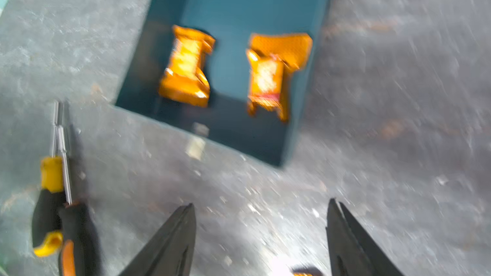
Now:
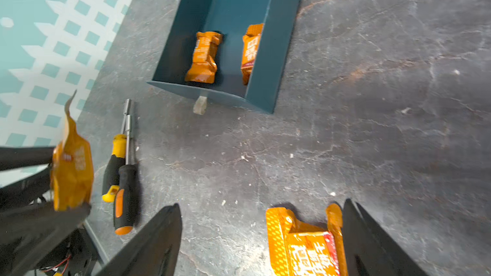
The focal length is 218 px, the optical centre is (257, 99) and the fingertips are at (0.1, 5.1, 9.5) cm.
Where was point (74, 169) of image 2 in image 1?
out of view
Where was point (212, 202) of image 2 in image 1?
[212, 259]
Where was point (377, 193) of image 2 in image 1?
[412, 264]
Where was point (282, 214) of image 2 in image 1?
out of view
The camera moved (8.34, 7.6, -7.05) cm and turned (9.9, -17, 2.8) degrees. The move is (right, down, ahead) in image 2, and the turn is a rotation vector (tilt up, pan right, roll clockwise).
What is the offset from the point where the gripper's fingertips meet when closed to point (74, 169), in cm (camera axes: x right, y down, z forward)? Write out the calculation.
Same point in image 1: out of view, so can't triangulate
Depth by eye ≈ 14.5 cm
Right of the camera ≈ -12.2 cm
Down from the camera ≈ 4.4 cm
Offset = (right, down, depth) − fingertips = (-12.2, 4.4, 14.5) − (0.1, 5.1, 9.5) = (-12.3, -0.7, 5.0) cm
If I closed now, would that point be between the fingertips? no
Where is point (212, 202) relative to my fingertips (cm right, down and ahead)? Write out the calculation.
Same point in image 1: (212, 259)
Lens distortion: small
Without the rotation = (212, 259) rotated by (-9.9, 17, -2.8) degrees = (286, 324)
Disparity in y = 324 − 202 = 122 px
Pixels from centre = 324 − 99 = 225 px
Depth = (focal length × move down − pixels from centre × move ahead) ÷ disparity = (218 × 7.6 − 225 × (-7.05)) ÷ 122 = (1656.8 − (-1586.25)) ÷ 122 = 3243.05 ÷ 122 = 26.6 cm
Right of the camera ≈ -5.5 cm
Down from the camera ≈ 11.7 cm
Offset = (right, down, depth) − fingertips = (-5.5, 11.7, 26.6) − (0.1, 5.1, 9.5) = (-5.6, 6.6, 17.1) cm
If I closed now, would that point be between the fingertips? no
